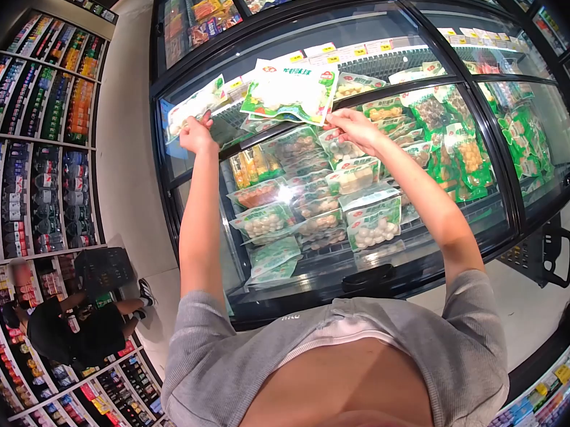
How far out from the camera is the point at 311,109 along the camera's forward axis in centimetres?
41.7

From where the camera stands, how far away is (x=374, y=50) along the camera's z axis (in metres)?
0.511

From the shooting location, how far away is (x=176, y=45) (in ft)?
2.807

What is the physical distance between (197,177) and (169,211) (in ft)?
0.805

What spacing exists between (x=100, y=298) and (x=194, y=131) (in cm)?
194.6

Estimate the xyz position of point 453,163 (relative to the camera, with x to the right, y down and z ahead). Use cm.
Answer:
(62.2, -19.1, 62.9)

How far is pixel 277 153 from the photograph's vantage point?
0.794m

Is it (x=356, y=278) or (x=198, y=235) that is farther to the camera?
(x=356, y=278)

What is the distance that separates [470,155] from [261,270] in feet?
2.918

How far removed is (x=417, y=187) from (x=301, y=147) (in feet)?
1.741

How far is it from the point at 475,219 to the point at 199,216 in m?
0.931

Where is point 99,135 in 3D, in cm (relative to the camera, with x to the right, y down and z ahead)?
(-194.0, -86.1, 162.2)

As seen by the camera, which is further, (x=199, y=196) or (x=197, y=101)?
(x=197, y=101)

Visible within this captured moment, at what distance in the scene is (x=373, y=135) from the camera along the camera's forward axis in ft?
1.119

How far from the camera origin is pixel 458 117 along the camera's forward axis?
23.23 inches

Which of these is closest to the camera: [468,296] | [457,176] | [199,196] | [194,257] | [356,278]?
[468,296]

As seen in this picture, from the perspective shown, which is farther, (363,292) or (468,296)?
(363,292)

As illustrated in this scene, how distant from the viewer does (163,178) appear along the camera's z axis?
0.581 metres

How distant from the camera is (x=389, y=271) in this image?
1.402 ft

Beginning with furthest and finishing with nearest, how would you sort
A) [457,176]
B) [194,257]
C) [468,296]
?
[457,176] → [194,257] → [468,296]

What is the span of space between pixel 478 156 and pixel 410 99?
1.143ft

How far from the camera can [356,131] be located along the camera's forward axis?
36.0 cm

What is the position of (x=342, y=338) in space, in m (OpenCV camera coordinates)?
(0.069, 0.146, 0.226)
